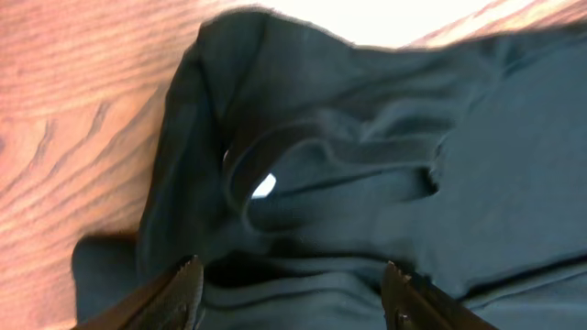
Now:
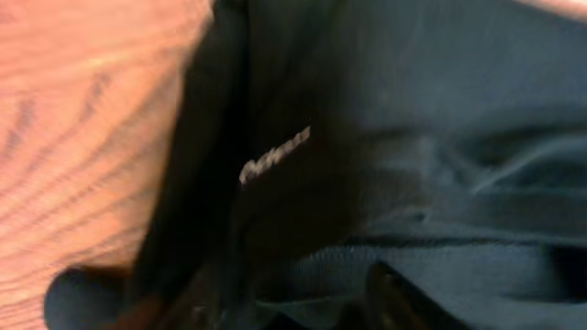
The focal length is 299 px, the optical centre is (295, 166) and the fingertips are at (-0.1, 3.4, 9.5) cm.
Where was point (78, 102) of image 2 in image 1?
[88, 120]
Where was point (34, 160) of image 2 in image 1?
[57, 162]
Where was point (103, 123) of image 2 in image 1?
[106, 133]
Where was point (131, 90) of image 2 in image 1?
[125, 110]
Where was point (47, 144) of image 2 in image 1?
[66, 150]
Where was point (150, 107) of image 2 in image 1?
[138, 122]
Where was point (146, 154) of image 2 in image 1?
[138, 151]
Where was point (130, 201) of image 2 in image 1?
[128, 184]
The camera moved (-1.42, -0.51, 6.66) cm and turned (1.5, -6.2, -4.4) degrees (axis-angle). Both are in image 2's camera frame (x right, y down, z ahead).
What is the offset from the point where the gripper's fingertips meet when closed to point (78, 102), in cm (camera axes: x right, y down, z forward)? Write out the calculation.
In image 1: (88, 120)
Lens distortion: small
Without the rotation = (88, 120) rotated by (-1.5, 6.2, 4.4) degrees = (137, 117)
Disparity in x = 137 - 78 = 59 px
Pixels from centre = 137 - 295 = -158 px
Depth = (focal length * move right - pixels from centre * move ahead) / disparity = (299 * (-1.42) - (-158) * 6.66) / 59 = (-424.58 - (-1052.28)) / 59 = 627.7 / 59 = 10.6 cm
Right of the camera = (x - centre x) * depth / focal length = (78 - 295) * 10.6 / 299 = -7.7 cm
Down from the camera = (y - centre y) * depth / focal length = (102 - 166) * 10.6 / 299 = -2.3 cm
Offset = (right, down, depth) - fingertips = (-7.7, -2.3, 10.6) - (-0.1, 3.4, 9.5) = (-7.6, -5.7, 1.1) cm
Between the fingers? no
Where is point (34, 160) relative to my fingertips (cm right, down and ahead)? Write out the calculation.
In image 1: (57, 162)
Lens distortion: small
Without the rotation = (57, 162) rotated by (-1.5, 6.2, 4.4) degrees = (107, 154)
Disparity in x = 107 - 34 = 73 px
Pixels from centre = 107 - 295 = -188 px
Depth = (focal length * move right - pixels from centre * move ahead) / disparity = (299 * (-1.42) - (-188) * 6.66) / 73 = (-424.58 - (-1252.08)) / 73 = 827.5 / 73 = 11.3 cm
Right of the camera = (x - centre x) * depth / focal length = (34 - 295) * 11.3 / 299 = -9.9 cm
Down from the camera = (y - centre y) * depth / focal length = (160 - 166) * 11.3 / 299 = -0.2 cm
Offset = (right, down, depth) - fingertips = (-9.9, -0.2, 11.3) - (-0.1, 3.4, 9.5) = (-9.8, -3.6, 1.8) cm
Between the fingers? no
